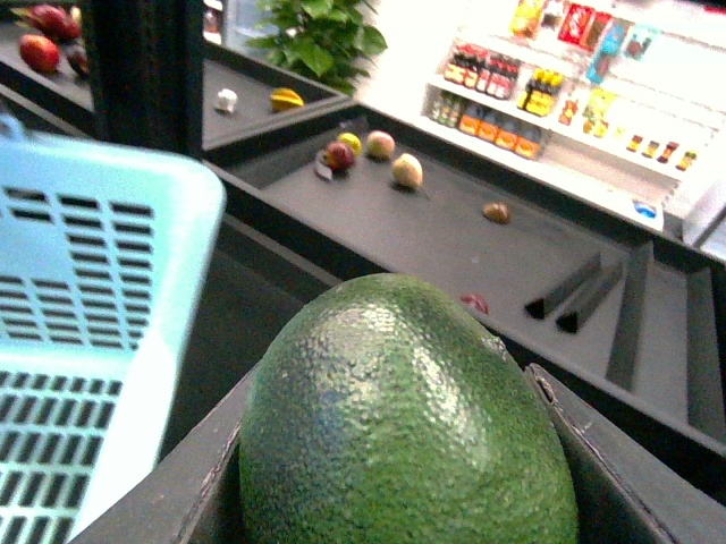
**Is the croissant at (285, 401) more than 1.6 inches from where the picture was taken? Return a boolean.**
I can't find the croissant in this picture.

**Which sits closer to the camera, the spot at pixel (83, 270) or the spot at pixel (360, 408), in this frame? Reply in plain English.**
Measured from the camera, the closer of the spot at pixel (83, 270) and the spot at pixel (360, 408) is the spot at pixel (360, 408).

